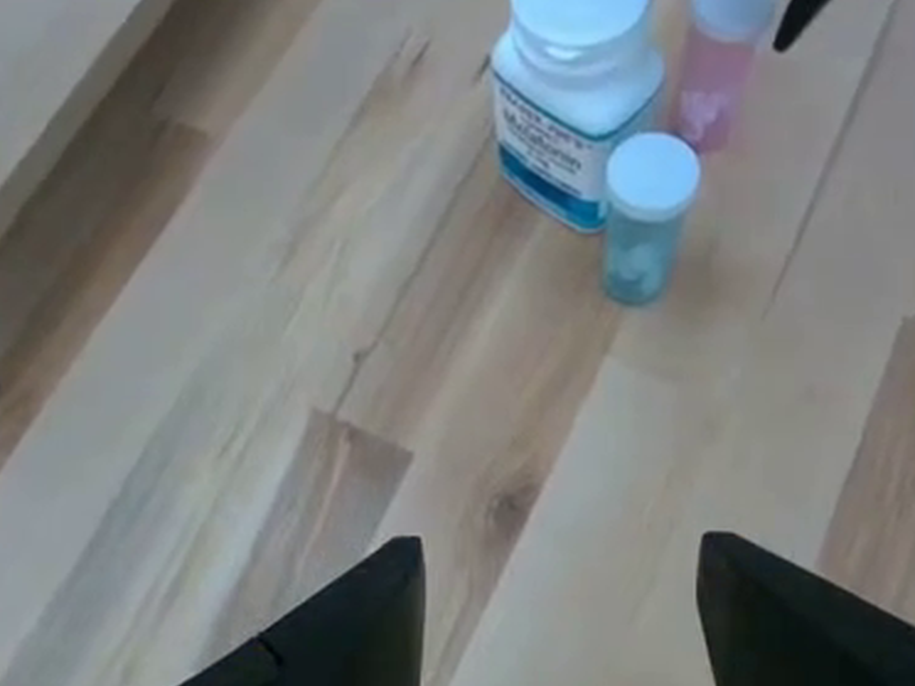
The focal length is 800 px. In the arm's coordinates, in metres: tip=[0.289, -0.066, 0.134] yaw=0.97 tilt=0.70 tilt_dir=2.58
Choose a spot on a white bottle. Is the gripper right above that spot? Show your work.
White bottle: at (574, 57)
Where the gripper would land: (539, 658)
Offset right in the picture ≈ 0.011 m
Offset up in the picture ≈ 0.153 m
Picture right, in the arm's axes = (cos(yaw), sin(yaw)) = (cos(0.97), sin(0.97)) = (0.565, 0.825)
Picture up, in the arm's axes = (-sin(yaw), cos(yaw)) = (-0.825, 0.565)
Move = offset right × picture right + offset up × picture up = 0.011 × (0.565, 0.825) + 0.153 × (-0.825, 0.565) = (-0.120, 0.096) m
Goal = tip + move = (0.289, -0.066) + (-0.120, 0.096) = (0.169, 0.030) m
Length of the move = √((-0.120)² + 0.096²) = 0.154 m
Lined up (within 0.02 m)? 0.154 ≥ 0.02, so no
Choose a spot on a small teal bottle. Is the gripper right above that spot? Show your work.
Small teal bottle: at (653, 170)
Where the gripper would land: (539, 658)
Offset right in the picture ≈ 0.034 m
Offset up in the picture ≈ 0.129 m
Picture right, in the arm's axes = (cos(yaw), sin(yaw)) = (cos(0.97), sin(0.97)) = (0.565, 0.825)
Picture up, in the arm's axes = (-sin(yaw), cos(yaw)) = (-0.825, 0.565)
Move = offset right × picture right + offset up × picture up = 0.034 × (0.565, 0.825) + 0.129 × (-0.825, 0.565) = (-0.087, 0.101) m
Goal = tip + move = (0.289, -0.066) + (-0.087, 0.101) = (0.202, 0.035) m
Length of the move = √((-0.087)² + 0.101²) = 0.133 m
Lined up (within 0.02 m)? 0.133 ≥ 0.02, so no
